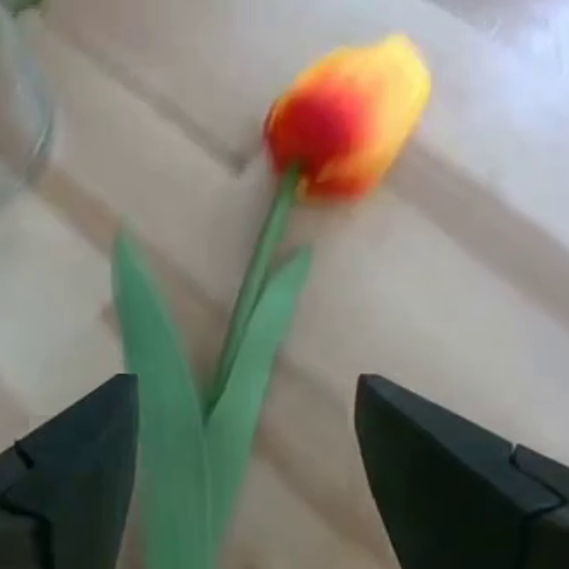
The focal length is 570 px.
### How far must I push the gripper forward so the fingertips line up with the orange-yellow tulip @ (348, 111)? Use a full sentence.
The approach-axis offset between the TCP and the orange-yellow tulip @ (348, 111) is 5.0 centimetres.

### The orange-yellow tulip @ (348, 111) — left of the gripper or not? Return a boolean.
false

